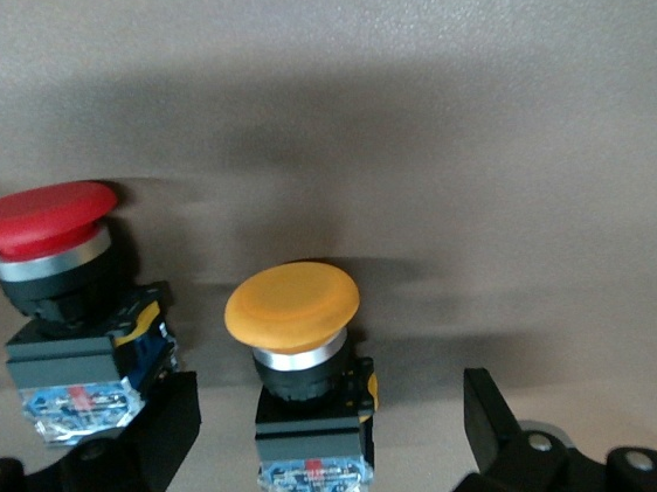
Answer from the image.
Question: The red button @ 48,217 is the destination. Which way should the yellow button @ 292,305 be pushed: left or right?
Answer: left

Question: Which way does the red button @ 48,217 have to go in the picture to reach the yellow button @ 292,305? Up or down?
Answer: down

